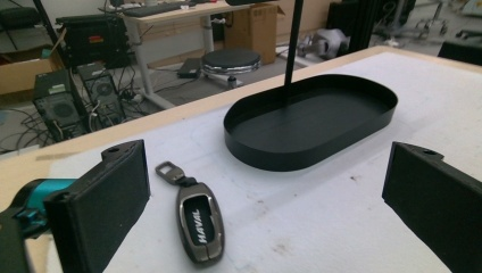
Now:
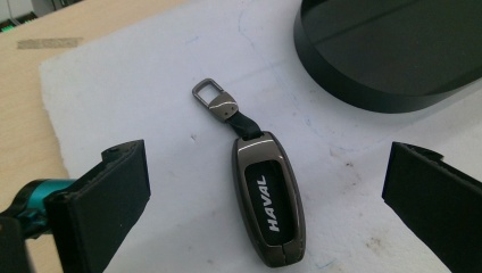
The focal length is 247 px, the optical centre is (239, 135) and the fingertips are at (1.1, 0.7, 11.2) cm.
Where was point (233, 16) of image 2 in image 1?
[187, 131]
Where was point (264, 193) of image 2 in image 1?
[197, 219]
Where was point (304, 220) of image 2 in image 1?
[224, 232]
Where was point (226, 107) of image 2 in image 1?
[176, 172]
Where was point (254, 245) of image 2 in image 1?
[187, 254]
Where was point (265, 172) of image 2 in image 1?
[199, 207]
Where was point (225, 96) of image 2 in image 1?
[176, 168]
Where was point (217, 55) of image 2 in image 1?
[175, 150]
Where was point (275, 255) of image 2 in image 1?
[200, 253]
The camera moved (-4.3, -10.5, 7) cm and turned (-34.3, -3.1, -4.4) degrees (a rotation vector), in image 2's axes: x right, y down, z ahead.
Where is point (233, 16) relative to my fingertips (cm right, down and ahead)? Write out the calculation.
In image 1: (187, 131)
Lens distortion: small
Without the rotation = (187, 131) rotated by (34.3, 3.1, 4.4) degrees = (198, -43)
Shift in y = -43 - 16 = -59 px
Pixels from centre = -43 - 135 = -178 px
Depth = (focal length * move down - pixels from centre * move ahead) / shift = (247 * (-10.5) - (-178) * 7) / (-59) = (-2593.5 - (-1246)) / (-59) = -1347.5 / (-59) = 22.8 cm
Right of the camera = (x - centre x) * depth / focal length = (233 - 239) * 22.8 / 247 = -0.6 cm
Down from the camera = (y - centre y) * depth / focal length = (16 - 135) * 22.8 / 247 = -11.0 cm
From the fingertips = (right, down, depth) - fingertips = (-0.6, -11.0, 22.8) - (1.1, 0.7, 11.2) = (-1.7, -11.7, 11.6) cm
Would closing now pinch that exact spot? no
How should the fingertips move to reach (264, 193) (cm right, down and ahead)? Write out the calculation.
In image 1: (197, 219)
Lens distortion: small
Without the rotation = (197, 219) rotated by (34.3, 3.1, 4.4) degrees = (211, 64)
Shift in y = 64 - 193 = -129 px
Pixels from centre = 64 - 135 = -71 px
Depth = (focal length * move down - pixels from centre * move ahead) / shift = (247 * (-10.5) - (-71) * 7) / (-129) = (-2593.5 - (-497)) / (-129) = -2096.5 / (-129) = 16.3 cm
Right of the camera = (x - centre x) * depth / focal length = (264 - 239) * 16.3 / 247 = 1.6 cm
Down from the camera = (y - centre y) * depth / focal length = (193 - 135) * 16.3 / 247 = 3.8 cm
From the fingertips = (right, down, depth) - fingertips = (1.6, 3.8, 16.3) - (1.1, 0.7, 11.2) = (0.5, 3.1, 5.1) cm
Would closing now pinch that exact spot? no
